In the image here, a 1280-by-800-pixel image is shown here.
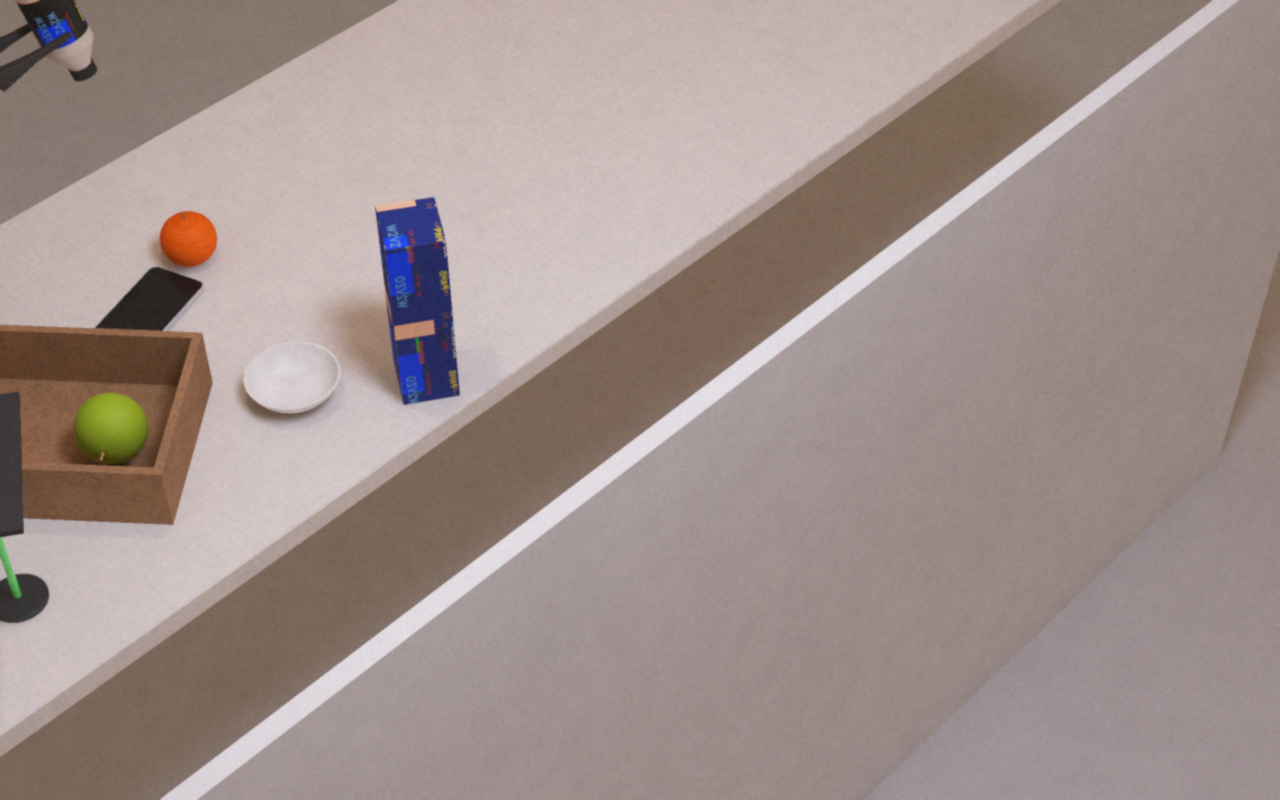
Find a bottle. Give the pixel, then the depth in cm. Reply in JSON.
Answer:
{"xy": [55, 25], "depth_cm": 235.2}

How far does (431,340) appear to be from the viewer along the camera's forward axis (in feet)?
7.11

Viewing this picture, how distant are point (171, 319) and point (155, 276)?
0.07m

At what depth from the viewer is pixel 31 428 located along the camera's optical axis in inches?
86.58

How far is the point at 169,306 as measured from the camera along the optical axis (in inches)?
91.34

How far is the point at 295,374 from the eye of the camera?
2253 millimetres

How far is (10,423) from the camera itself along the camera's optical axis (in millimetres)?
1939

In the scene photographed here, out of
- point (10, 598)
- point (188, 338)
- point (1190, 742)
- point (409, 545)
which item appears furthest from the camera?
point (409, 545)

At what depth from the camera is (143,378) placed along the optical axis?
7.342 feet

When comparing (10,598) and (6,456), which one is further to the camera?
(10,598)

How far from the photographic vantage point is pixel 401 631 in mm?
1699

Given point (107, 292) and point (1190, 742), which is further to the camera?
point (1190, 742)

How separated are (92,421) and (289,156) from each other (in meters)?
0.52

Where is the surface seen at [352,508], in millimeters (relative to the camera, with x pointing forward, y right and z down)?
(3103, -424, 160)

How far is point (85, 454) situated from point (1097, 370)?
1.21 metres

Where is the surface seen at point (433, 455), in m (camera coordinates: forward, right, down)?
(3.176, -0.311, 0.084)

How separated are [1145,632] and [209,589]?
143.9cm

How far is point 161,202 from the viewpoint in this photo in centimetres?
245.4
